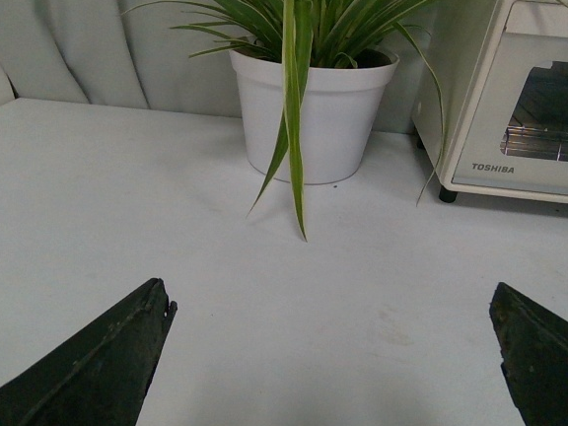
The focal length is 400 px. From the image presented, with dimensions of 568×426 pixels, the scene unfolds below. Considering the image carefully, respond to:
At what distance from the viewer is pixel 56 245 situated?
34.7 centimetres

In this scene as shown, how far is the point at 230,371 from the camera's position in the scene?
0.797 ft

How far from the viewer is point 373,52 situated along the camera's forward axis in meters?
0.459

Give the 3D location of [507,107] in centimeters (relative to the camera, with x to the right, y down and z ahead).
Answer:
(19.8, -9.3, 34.7)

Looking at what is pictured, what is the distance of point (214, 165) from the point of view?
0.494 metres

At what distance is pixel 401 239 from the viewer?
37.3 cm

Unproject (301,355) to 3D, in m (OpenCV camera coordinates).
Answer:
(0.011, 0.093, 0.255)

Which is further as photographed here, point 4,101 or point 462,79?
point 4,101

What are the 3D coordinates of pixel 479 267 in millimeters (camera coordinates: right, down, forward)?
(171, 48, 339)

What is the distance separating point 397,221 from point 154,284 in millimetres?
340

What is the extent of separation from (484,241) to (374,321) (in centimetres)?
16.4

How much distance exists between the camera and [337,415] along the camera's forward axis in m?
0.221

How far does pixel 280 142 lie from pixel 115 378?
274 mm

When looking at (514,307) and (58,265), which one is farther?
(58,265)

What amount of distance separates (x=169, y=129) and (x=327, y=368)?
1.477 ft

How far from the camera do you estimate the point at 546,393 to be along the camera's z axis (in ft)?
0.253

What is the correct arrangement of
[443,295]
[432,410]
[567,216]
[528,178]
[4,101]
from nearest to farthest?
[432,410] < [443,295] < [528,178] < [567,216] < [4,101]

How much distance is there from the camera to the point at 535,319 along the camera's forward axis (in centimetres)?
8.1

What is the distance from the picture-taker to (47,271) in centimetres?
31.6

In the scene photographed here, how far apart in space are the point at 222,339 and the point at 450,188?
0.912ft

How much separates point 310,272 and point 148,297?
0.810ft

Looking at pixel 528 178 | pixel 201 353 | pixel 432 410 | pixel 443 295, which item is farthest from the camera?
pixel 528 178

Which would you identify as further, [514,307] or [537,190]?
[537,190]
